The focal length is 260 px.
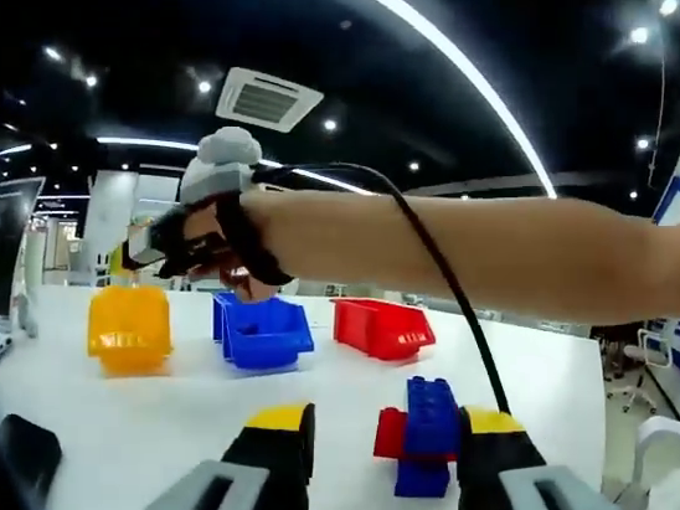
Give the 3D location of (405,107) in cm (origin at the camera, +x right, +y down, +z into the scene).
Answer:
(67.3, -172.2, 260.1)

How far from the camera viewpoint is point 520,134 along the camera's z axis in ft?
6.833

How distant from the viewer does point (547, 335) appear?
2.022ft

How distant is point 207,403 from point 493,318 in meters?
2.298

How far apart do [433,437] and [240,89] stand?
2708 millimetres

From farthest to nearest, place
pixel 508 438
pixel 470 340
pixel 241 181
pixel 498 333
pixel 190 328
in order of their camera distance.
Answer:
1. pixel 498 333
2. pixel 470 340
3. pixel 190 328
4. pixel 241 181
5. pixel 508 438

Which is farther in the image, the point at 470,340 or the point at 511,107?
the point at 511,107

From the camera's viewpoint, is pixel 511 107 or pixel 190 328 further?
pixel 511 107

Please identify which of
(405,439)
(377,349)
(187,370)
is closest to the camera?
(405,439)

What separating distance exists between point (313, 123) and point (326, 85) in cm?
82.3

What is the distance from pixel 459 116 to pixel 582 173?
218.2 centimetres

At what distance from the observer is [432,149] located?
11.308ft

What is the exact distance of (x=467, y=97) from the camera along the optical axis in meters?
2.148

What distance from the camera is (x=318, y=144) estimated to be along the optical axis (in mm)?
3725

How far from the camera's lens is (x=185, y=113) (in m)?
2.594

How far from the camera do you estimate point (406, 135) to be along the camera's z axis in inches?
127.13

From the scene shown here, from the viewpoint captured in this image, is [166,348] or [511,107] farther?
[511,107]

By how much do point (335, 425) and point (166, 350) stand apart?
8.86 inches

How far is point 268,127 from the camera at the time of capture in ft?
8.887

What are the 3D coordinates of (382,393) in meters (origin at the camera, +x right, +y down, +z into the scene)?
(0.045, 0.156, 0.262)

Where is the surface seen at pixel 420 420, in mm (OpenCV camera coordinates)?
(41, 88, 115)

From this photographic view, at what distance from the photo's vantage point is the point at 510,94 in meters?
1.829

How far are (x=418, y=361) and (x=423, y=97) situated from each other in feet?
9.242
